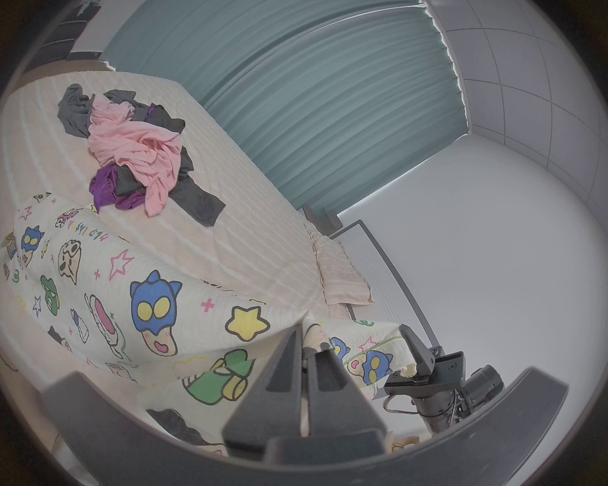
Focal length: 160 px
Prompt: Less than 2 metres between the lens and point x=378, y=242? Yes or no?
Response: yes

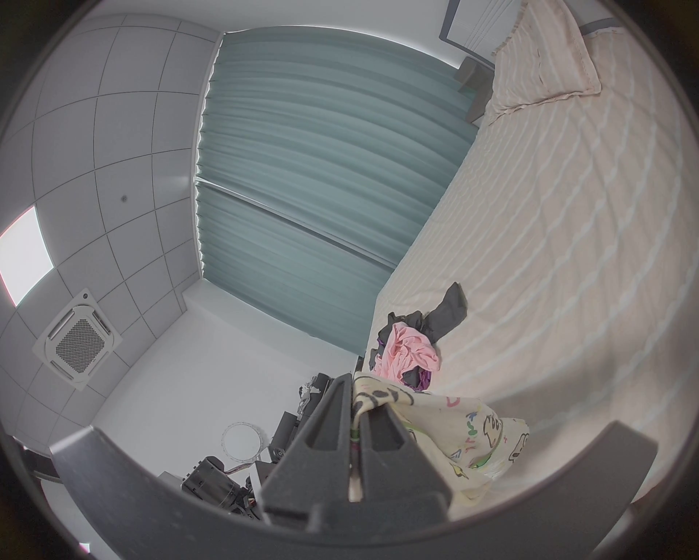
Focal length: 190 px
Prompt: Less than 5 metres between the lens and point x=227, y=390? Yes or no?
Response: yes

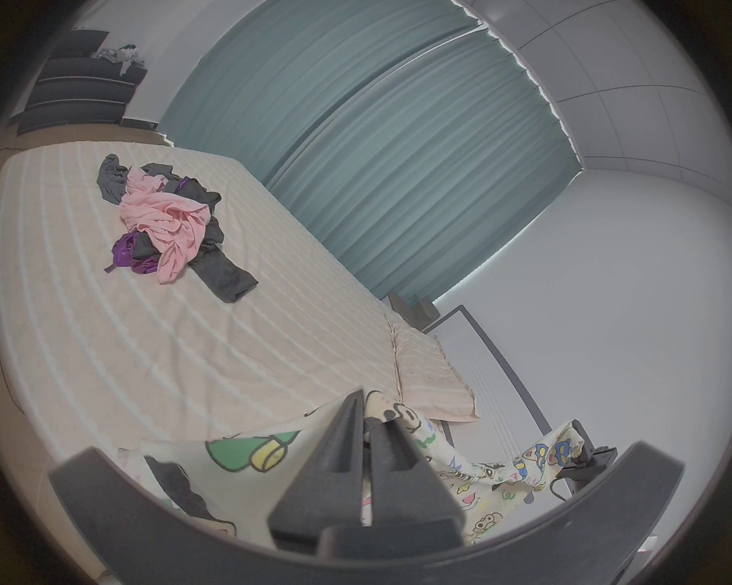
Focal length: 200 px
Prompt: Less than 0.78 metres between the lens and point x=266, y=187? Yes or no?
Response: no

